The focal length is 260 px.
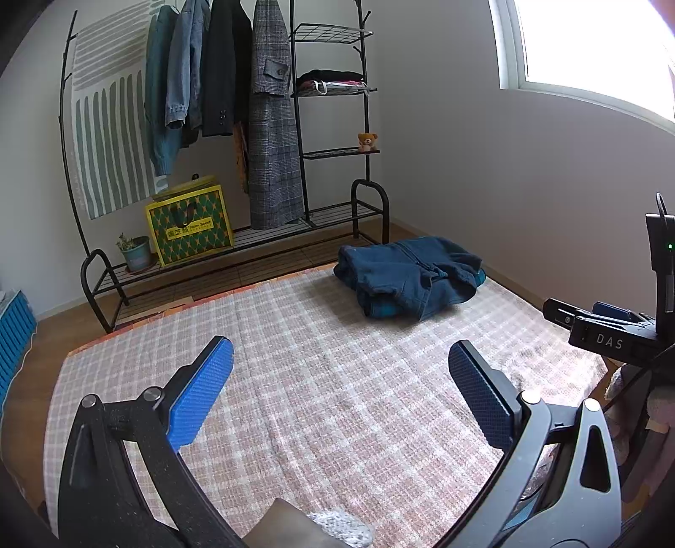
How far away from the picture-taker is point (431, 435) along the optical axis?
0.25 meters

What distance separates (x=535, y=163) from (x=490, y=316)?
2.389 ft

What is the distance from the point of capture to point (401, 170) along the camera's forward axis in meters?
1.52

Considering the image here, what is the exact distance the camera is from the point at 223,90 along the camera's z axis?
615 mm

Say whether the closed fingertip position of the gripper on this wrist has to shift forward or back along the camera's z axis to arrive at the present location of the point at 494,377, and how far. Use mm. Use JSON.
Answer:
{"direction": "back", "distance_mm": 61}

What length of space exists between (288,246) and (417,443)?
50.98 inches

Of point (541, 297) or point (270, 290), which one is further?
point (541, 297)

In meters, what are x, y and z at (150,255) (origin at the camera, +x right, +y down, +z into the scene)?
(-0.809, -0.057, 0.921)

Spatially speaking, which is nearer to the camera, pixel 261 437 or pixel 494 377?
pixel 494 377

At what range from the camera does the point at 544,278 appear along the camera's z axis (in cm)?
80.6

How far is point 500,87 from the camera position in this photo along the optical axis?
721mm

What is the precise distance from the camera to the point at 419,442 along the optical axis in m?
0.25

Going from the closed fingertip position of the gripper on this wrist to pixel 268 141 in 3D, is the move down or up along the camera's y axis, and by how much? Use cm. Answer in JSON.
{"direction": "up", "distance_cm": 46.1}

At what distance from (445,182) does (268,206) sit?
0.91m

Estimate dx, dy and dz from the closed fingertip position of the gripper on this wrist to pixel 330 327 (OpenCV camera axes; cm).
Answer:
(-1.0, 6.9, 31.8)

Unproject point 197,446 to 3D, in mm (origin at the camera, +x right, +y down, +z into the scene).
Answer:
(-186, 237, 249)

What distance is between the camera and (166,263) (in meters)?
0.90

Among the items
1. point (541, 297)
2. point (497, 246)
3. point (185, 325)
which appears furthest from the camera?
point (497, 246)

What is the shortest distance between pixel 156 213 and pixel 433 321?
99.3cm

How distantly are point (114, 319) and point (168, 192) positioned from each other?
69.1cm

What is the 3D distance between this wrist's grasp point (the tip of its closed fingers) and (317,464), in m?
0.22

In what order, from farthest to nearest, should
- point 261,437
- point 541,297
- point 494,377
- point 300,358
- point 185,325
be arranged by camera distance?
point 541,297, point 185,325, point 300,358, point 261,437, point 494,377

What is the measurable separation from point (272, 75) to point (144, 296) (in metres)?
1.18

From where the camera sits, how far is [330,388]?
1.108ft

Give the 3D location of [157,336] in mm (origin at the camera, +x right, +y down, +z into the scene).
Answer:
(-410, 155, 479)

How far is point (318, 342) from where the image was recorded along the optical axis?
1.366 ft

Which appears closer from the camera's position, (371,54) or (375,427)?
(375,427)
